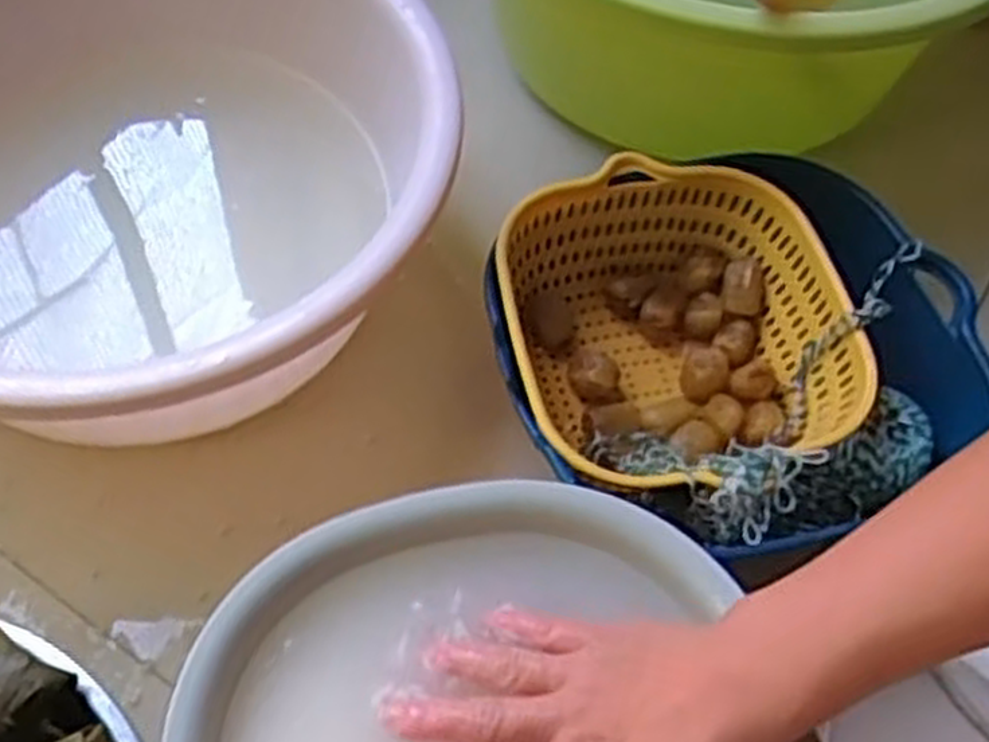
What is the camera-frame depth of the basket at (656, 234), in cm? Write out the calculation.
Opposite edges: (510, 338), (869, 338)
True span across the line of sight ≈ 21.0 cm
Span in the image = 869 − 510 = 359 px
Focal length ≈ 1060 px
Depth = focal length × true span / span in the image = 1060 × 21.0 / 359 = 62.0 cm
